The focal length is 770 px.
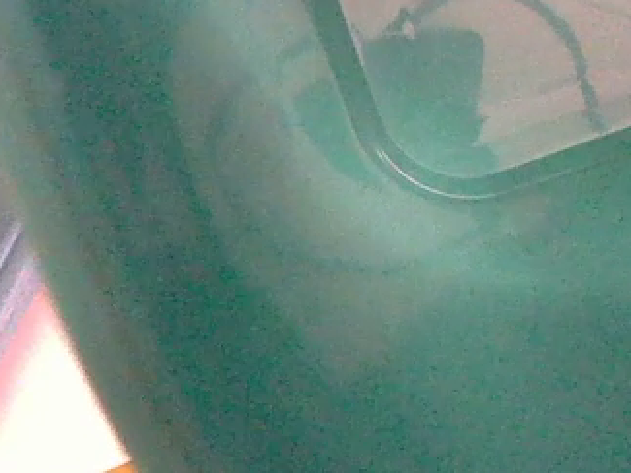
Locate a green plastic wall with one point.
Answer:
[616, 371]

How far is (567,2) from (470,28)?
19 millimetres

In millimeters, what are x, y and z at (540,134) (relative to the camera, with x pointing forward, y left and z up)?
(144, -44, 20)

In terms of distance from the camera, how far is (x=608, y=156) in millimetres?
142

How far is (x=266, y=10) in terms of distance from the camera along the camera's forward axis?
0.146 meters

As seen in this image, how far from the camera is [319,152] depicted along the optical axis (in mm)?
151

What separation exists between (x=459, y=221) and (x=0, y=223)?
9.0 cm

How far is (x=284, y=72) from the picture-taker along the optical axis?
14.9cm

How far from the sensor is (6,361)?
167mm

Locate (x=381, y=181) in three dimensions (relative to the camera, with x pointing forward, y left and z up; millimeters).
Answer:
(150, -13, 11)

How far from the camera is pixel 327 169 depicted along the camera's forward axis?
5.93 inches

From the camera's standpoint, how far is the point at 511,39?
0.140 meters

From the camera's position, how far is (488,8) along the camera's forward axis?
13.9 cm

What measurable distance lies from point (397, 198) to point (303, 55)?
0.109 feet
